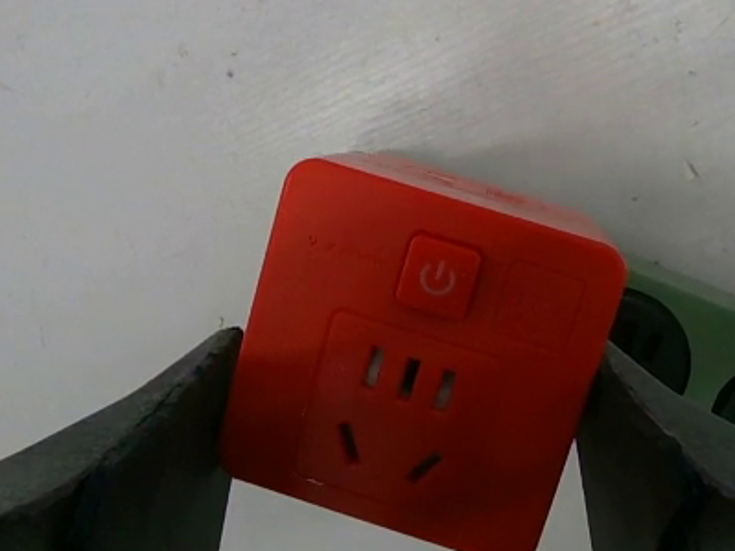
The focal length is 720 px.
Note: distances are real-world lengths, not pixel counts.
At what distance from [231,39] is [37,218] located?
10.1 cm

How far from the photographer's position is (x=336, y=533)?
25.8 cm

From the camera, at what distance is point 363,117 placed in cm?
22.1

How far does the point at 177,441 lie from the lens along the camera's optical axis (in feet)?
0.351

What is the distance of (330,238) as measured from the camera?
0.119 metres

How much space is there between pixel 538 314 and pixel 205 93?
16.1 cm

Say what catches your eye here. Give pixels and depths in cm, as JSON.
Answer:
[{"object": "red cube-shaped plastic plug", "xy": [424, 356], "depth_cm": 11.8}]

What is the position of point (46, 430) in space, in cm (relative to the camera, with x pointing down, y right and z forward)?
(5.8, -12.1, 29.2)

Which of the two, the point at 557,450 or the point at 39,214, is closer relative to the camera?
the point at 557,450

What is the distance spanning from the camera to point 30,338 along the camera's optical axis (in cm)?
28.5

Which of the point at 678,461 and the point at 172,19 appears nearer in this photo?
the point at 678,461

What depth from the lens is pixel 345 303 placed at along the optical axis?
12.0cm

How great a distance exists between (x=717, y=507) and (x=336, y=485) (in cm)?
7.0

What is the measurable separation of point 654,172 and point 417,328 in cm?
11.3

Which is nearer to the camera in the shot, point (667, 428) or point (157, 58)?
point (667, 428)

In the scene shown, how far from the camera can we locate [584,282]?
113mm

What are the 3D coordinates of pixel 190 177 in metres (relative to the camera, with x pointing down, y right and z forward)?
(-0.033, -0.058, 0.246)

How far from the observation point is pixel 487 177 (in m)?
0.212
